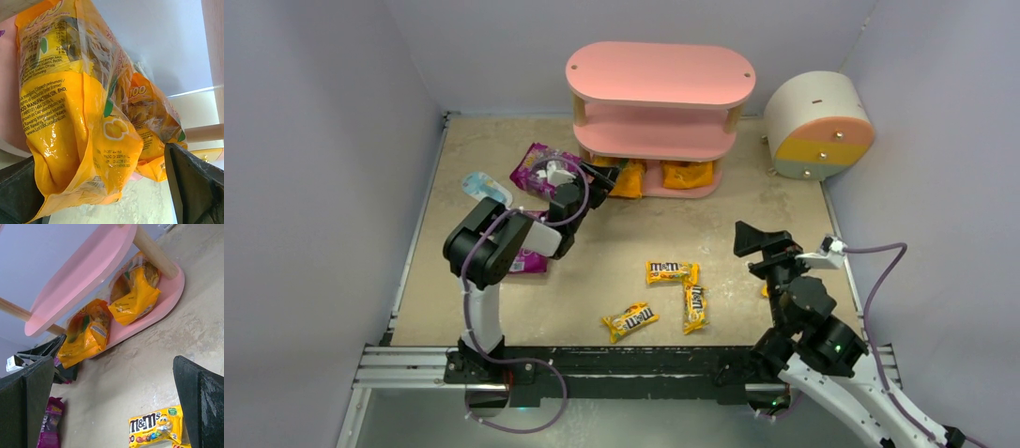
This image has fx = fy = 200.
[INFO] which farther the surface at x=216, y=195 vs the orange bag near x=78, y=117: the orange bag near x=78, y=117
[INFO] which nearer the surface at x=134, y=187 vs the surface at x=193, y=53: the surface at x=134, y=187
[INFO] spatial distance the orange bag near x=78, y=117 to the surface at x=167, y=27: 46.6 centimetres
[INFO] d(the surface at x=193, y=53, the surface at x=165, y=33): 11.7 centimetres
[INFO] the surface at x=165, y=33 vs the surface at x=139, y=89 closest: the surface at x=139, y=89
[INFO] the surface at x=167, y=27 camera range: 48.9 centimetres
